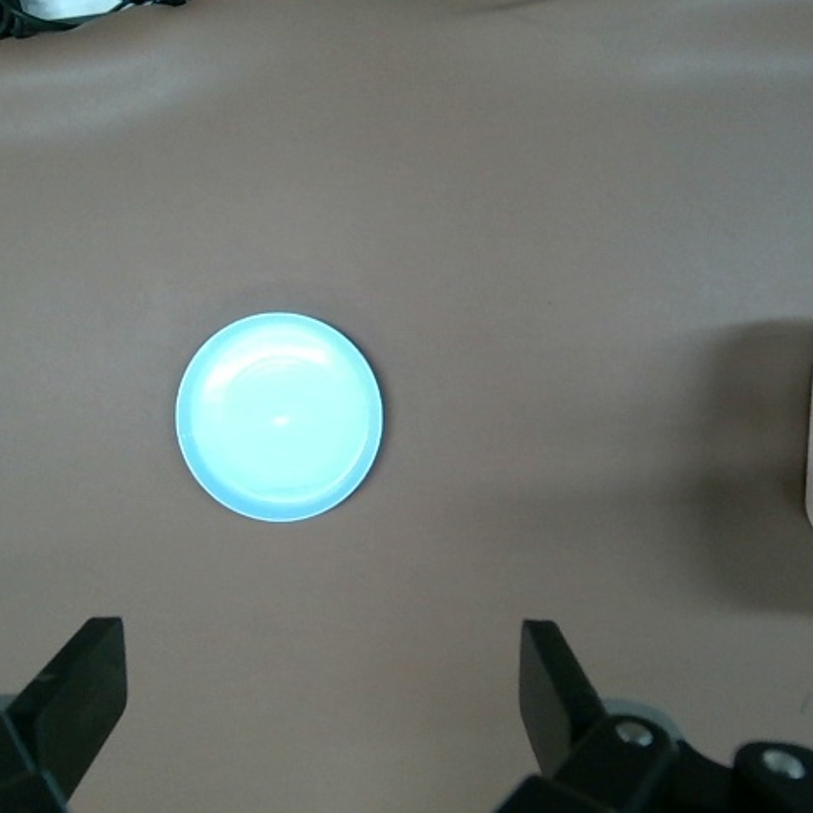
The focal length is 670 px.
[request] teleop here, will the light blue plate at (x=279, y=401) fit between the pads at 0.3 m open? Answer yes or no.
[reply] yes
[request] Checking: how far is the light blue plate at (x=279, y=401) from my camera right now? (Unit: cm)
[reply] Looks like 60.6 cm.
